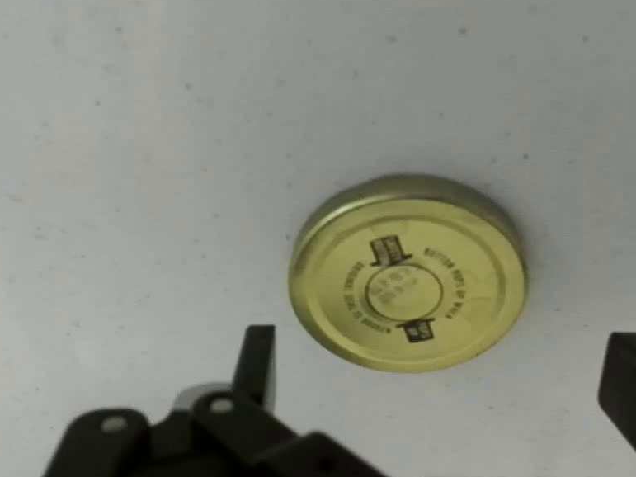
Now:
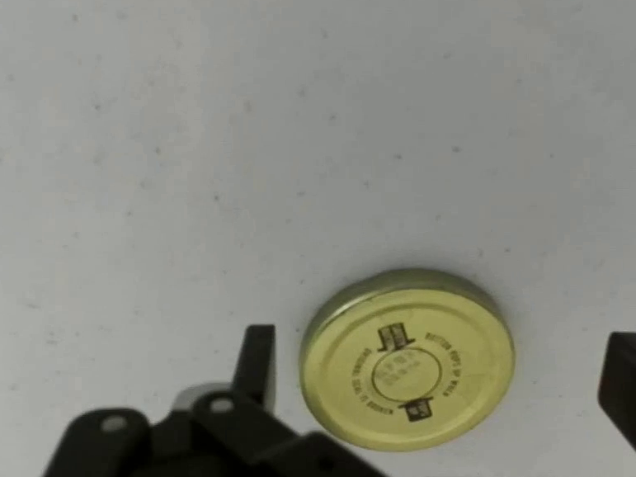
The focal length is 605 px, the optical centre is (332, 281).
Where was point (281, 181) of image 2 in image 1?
[259, 68]
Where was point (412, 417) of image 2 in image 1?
[411, 338]
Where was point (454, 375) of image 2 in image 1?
[458, 297]
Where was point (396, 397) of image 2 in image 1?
[393, 316]
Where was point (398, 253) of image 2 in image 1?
[395, 157]
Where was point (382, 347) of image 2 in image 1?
[375, 261]
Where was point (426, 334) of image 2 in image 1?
[425, 250]
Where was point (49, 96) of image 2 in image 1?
out of view
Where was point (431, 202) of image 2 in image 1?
[433, 98]
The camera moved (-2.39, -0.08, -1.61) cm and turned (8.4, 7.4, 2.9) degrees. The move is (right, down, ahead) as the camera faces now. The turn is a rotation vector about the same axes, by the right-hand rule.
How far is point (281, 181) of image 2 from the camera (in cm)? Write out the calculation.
Same point in image 1: (259, 68)
Lens distortion: small
With the camera's turn undone = (259, 68) rotated by (-8.4, -7.4, -2.9) degrees = (174, 165)
Shift in x = 174 − 281 = -107 px
Pixels from centre = 174 − 332 = -158 px
Depth = (focal length × move right − pixels from centre × move ahead) ÷ shift = (605 × (-2.39) − (-158) × (-1.61)) ÷ (-107) = (-1445.95 − 254.38) ÷ (-107) = -1700.33 ÷ (-107) = 15.9 cm
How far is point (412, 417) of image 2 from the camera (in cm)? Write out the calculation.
Same point in image 1: (411, 338)
Lens distortion: small
With the camera's turn undone = (411, 338) rotated by (-8.4, -7.4, -2.9) degrees = (338, 426)
Shift in x = 338 − 412 = -74 px
Pixels from centre = 338 − 332 = 6 px
Depth = (focal length × move right − pixels from centre × move ahead) ÷ shift = (605 × (-2.39) − 6 × (-1.61)) ÷ (-74) = (-1445.95 − (-9.66)) ÷ (-74) = -1436.29 ÷ (-74) = 19.4 cm
